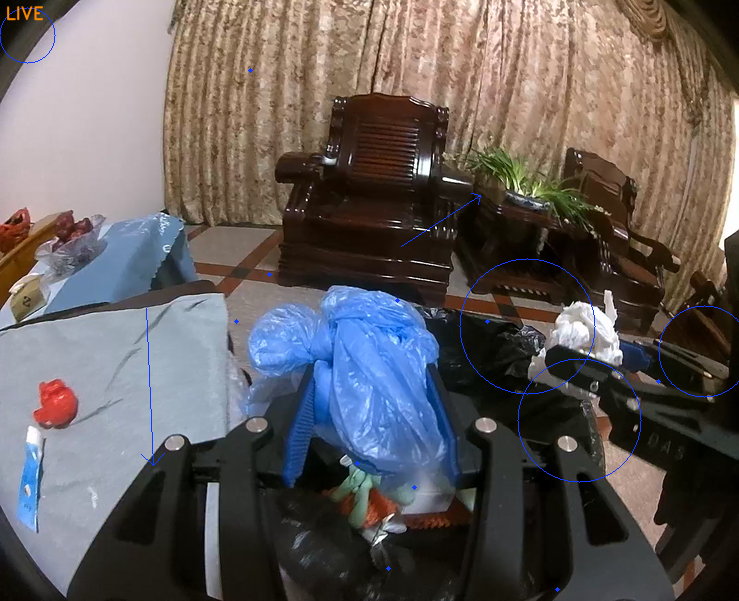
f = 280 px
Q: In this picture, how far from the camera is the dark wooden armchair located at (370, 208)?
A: about 1.38 m
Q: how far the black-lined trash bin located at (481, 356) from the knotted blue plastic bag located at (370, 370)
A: about 0.28 m
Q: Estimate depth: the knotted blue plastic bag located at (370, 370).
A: about 0.10 m
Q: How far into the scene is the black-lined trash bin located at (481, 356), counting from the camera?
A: about 0.34 m
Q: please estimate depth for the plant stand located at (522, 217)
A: about 1.23 m
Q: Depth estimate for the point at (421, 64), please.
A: about 1.32 m
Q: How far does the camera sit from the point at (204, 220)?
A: about 2.03 m
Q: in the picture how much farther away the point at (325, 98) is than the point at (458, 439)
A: about 1.44 m
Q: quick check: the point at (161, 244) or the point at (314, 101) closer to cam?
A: the point at (161, 244)
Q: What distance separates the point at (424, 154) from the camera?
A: about 1.50 m
